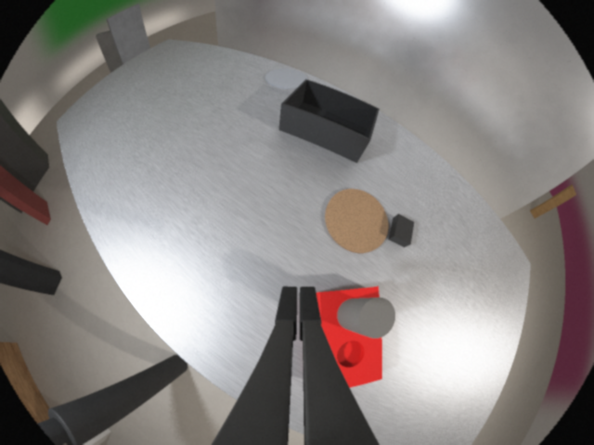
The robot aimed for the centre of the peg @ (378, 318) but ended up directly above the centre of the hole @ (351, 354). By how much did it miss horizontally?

42 millimetres

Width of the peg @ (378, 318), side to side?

33 millimetres

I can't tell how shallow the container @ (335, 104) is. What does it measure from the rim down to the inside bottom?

49 millimetres

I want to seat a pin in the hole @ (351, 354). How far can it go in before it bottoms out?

8 millimetres

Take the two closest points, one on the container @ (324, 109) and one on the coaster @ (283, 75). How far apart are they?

49 millimetres

